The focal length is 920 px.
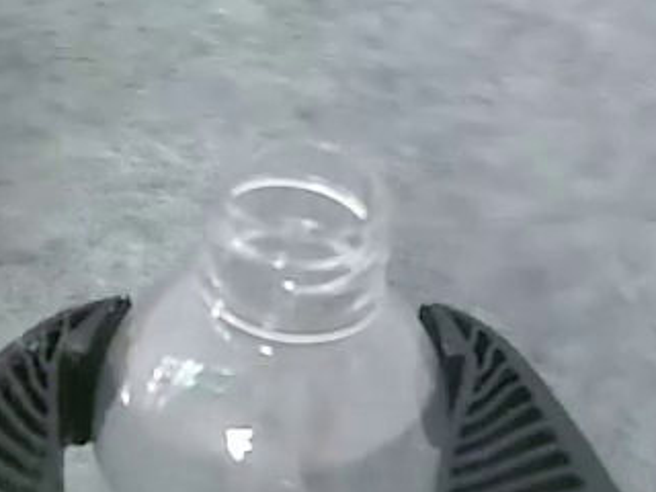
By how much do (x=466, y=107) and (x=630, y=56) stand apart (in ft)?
0.213

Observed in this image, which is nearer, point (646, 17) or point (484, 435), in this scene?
point (484, 435)

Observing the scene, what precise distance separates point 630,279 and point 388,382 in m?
0.194

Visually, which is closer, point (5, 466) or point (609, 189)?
point (5, 466)

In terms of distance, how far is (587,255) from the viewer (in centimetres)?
29.5

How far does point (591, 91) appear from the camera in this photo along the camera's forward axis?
32.0 cm

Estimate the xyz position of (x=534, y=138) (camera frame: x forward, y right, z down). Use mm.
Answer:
(309, 68, -36)

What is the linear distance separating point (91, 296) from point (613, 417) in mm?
154

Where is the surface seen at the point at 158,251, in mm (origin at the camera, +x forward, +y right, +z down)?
(277, -51, 2)

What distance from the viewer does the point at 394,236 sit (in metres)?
0.289

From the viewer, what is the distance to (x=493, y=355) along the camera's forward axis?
121 mm

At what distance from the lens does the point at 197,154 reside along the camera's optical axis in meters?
0.291

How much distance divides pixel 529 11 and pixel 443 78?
0.149 feet

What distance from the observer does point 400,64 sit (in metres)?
0.314

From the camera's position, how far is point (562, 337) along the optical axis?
0.927ft

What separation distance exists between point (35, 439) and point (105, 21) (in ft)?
0.748

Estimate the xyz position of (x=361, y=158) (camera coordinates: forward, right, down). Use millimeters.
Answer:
(297, 11, -28)

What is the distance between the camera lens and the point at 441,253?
0.288m

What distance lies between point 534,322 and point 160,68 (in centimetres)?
14.4

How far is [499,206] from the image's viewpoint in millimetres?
297

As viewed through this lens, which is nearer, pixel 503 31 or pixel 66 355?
pixel 66 355
